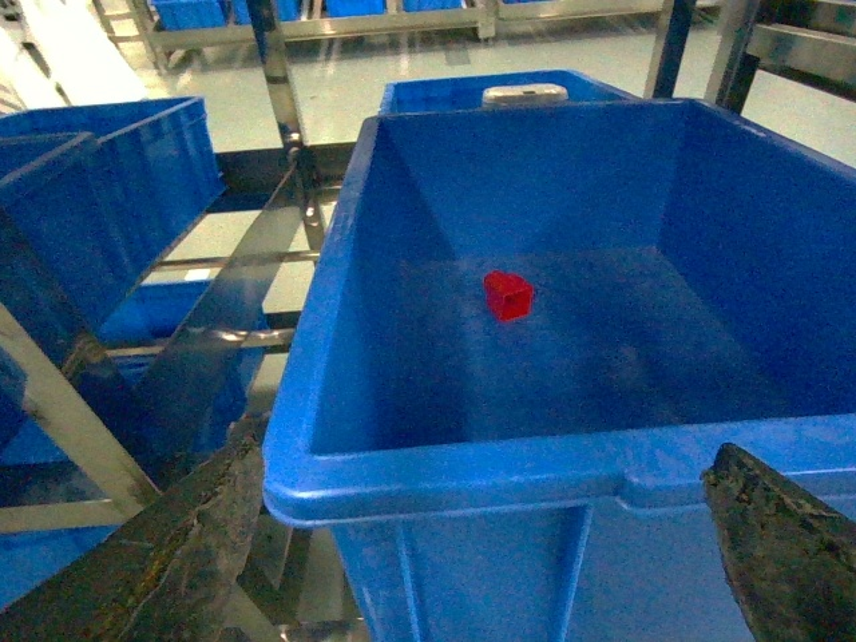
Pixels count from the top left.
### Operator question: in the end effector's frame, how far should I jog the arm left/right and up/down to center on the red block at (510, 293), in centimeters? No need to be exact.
Go 6 cm right and 16 cm down.

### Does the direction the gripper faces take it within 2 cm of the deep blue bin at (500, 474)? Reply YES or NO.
NO

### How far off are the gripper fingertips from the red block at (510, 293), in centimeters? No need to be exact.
It's 43 cm.

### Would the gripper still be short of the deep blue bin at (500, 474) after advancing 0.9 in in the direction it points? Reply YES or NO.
YES

